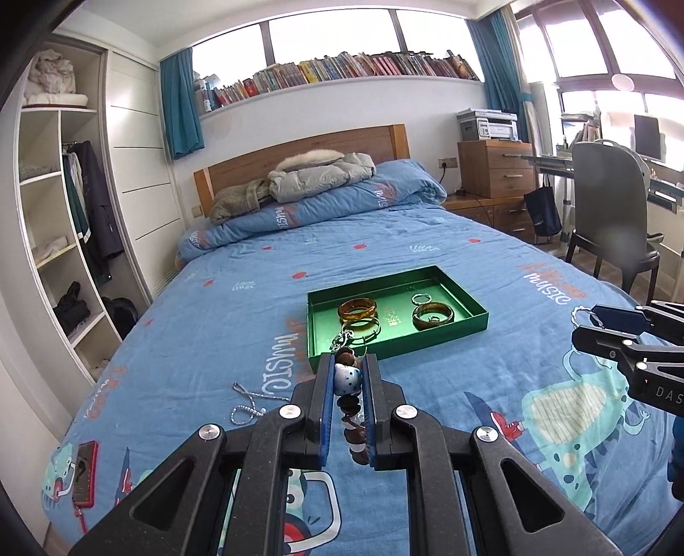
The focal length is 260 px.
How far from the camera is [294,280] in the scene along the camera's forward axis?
0.727 m

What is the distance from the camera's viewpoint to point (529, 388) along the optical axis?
10.85 inches

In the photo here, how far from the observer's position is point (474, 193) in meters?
1.741

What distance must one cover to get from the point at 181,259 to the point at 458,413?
1.508m

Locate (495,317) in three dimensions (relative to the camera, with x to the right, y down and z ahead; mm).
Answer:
(265, 47, 419)

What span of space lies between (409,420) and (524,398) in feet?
0.998

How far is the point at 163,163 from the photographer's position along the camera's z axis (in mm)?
1418

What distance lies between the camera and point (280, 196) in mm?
1282

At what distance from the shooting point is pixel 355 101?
5.007 ft

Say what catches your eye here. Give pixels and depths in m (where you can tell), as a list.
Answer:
- red phone (84,473)
- green tray (466,323): 0.388 m
- chair (607,214)
- brown bead bracelet (347,381)
- thin silver chain (254,408)

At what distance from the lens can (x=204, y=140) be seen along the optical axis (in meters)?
1.488

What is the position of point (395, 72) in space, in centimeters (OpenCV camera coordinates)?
(35.4, -163.8, 144.2)

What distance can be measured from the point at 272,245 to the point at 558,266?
108.2 centimetres

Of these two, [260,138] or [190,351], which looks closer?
[190,351]

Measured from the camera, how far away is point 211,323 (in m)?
0.592

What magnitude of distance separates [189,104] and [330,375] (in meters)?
2.134

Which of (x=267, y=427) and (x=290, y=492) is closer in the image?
(x=267, y=427)

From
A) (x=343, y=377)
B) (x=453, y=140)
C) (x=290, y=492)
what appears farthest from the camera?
(x=453, y=140)
